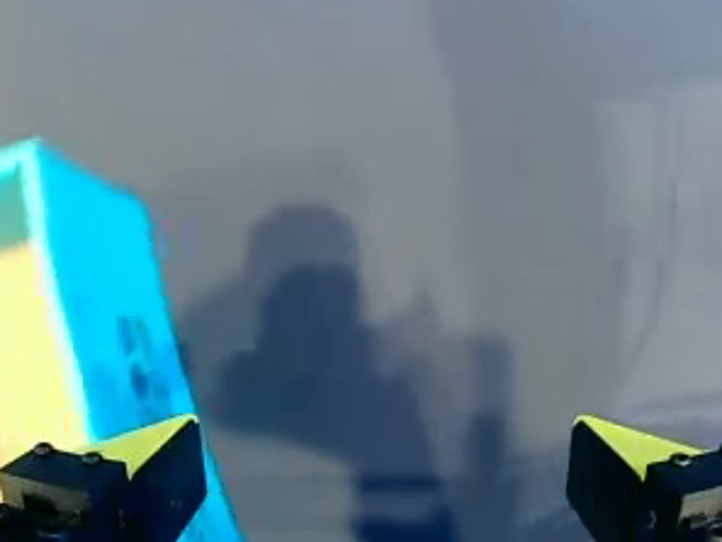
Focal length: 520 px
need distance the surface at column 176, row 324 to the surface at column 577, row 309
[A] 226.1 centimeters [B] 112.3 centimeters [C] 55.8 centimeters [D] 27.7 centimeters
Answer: D
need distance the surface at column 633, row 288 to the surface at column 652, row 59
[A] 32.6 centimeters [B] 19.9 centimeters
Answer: B
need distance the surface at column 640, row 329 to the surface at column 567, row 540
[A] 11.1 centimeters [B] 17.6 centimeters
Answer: B
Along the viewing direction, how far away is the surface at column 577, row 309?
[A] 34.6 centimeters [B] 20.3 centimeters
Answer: A
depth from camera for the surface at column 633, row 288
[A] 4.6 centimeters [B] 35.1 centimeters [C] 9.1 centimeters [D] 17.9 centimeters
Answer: B
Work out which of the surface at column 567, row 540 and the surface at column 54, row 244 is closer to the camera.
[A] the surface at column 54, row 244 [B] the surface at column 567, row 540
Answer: A
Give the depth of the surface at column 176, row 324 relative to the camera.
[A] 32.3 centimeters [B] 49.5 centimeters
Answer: A
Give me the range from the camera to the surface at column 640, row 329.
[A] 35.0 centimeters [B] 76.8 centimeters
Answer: A
